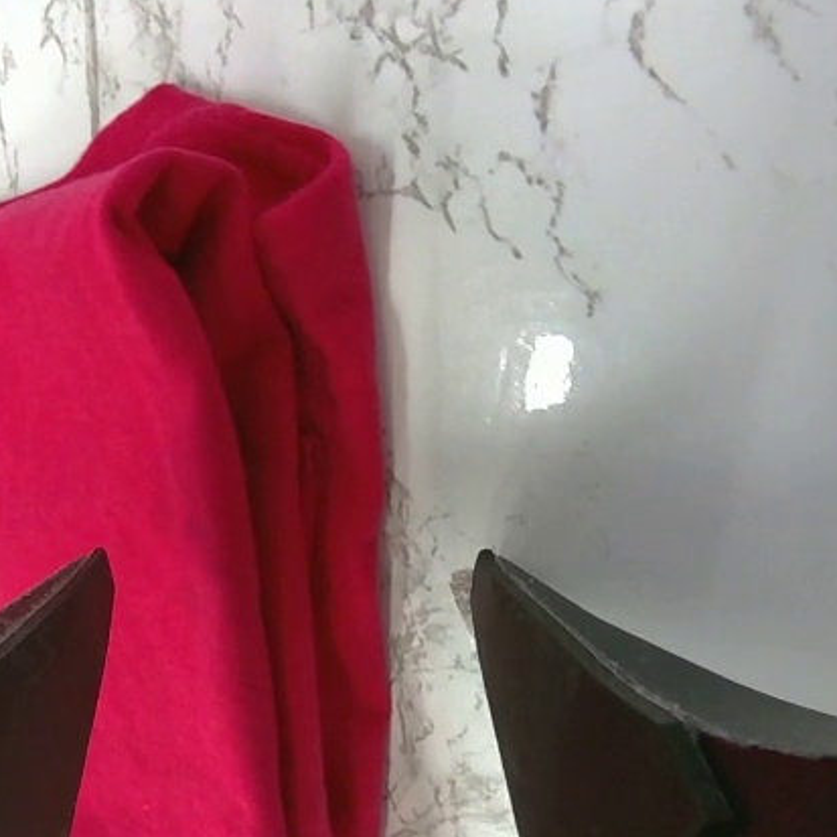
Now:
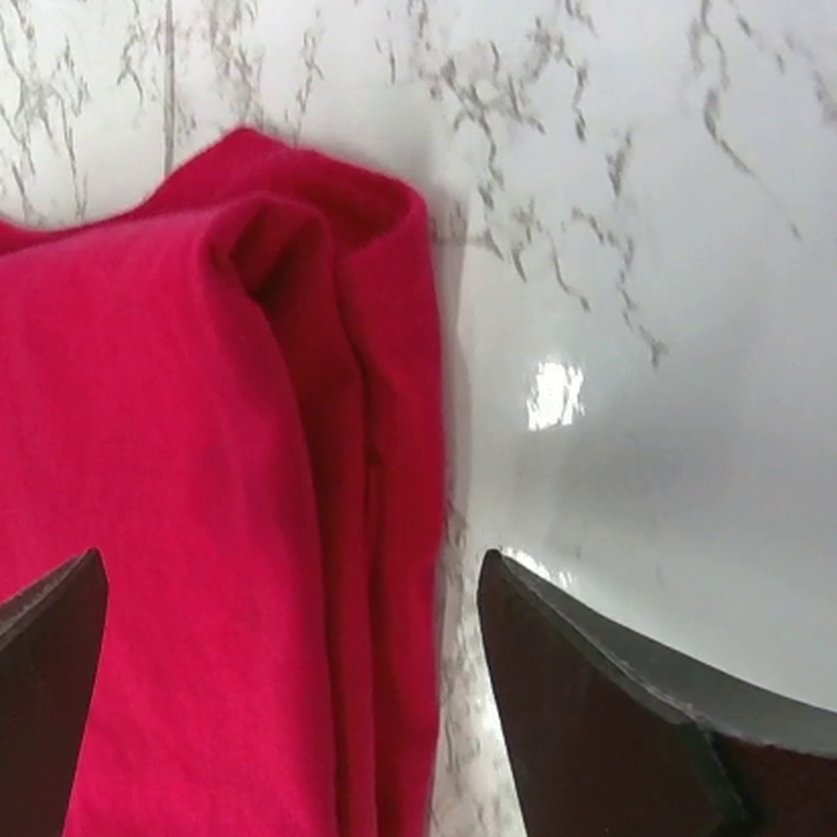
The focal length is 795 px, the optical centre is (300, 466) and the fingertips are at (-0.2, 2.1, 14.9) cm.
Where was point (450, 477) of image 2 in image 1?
[388, 444]
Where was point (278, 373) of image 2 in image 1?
[197, 341]
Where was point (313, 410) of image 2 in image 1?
[238, 379]
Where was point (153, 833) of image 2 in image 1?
[108, 825]
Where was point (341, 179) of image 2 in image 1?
[259, 132]
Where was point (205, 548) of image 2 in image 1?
[140, 529]
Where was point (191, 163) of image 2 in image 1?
[112, 125]
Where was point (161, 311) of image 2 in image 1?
[76, 281]
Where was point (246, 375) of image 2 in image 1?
[162, 344]
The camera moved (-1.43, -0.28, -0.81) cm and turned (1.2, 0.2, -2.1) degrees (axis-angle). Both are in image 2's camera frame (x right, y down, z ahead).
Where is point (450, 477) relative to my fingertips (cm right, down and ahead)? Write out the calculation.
Same point in image 1: (388, 444)
Lens distortion: small
With the camera's turn undone = (388, 444) rotated by (-1.2, -0.2, 2.1) degrees = (386, 464)
Shift in x = 386 - 450 = -64 px
Pixels from centre = 386 - 300 = 86 px
Depth = (focal length · move right - pixels from centre · move ahead) / shift = (795 · (-1.43) - 86 · (-0.81)) / (-64) = (-1136.85 - (-69.66)) / (-64) = -1067.19 / (-64) = 16.7 cm
Right of the camera = (x - centre x) · depth / focal length = (450 - 300) · 16.7 / 795 = 3.2 cm
Down from the camera = (y - centre y) · depth / focal length = (477 - 466) · 16.7 / 795 = 0.2 cm
From the fingertips = (right, down, depth) - fingertips = (3.2, 0.2, 16.7) - (-0.2, 2.1, 14.9) = (3.4, -1.9, 1.8) cm
Is that point where the fingertips would close? no
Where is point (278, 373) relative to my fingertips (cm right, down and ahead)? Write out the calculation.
Same point in image 1: (197, 341)
Lens distortion: small
With the camera's turn undone = (197, 341) rotated by (-1.2, -0.2, 2.1) degrees = (199, 354)
Shift in x = 199 - 278 = -79 px
Pixels from centre = 199 - 300 = -101 px
Depth = (focal length · move right - pixels from centre · move ahead) / shift = (795 · (-1.43) - (-101) · (-0.81)) / (-79) = (-1136.85 - 81.81) / (-79) = -1218.66 / (-79) = 15.4 cm
Right of the camera = (x - centre x) · depth / focal length = (278 - 300) · 15.4 / 795 = -0.4 cm
Down from the camera = (y - centre y) · depth / focal length = (373 - 466) · 15.4 / 795 = -1.8 cm
From the fingertips = (right, down, depth) - fingertips = (-0.4, -1.8, 15.4) - (-0.2, 2.1, 14.9) = (-0.2, -3.9, 0.5) cm
Is that point where the fingertips would close? no
